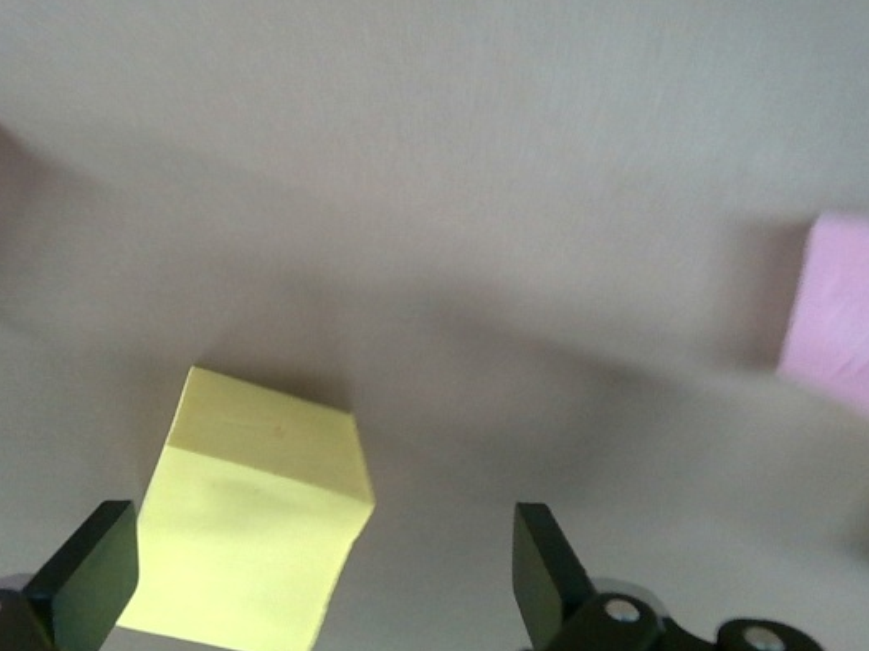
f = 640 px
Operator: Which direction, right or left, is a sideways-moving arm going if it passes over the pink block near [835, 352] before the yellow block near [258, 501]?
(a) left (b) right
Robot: (a) left
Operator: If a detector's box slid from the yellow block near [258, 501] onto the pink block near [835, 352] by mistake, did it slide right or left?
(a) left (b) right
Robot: (b) right
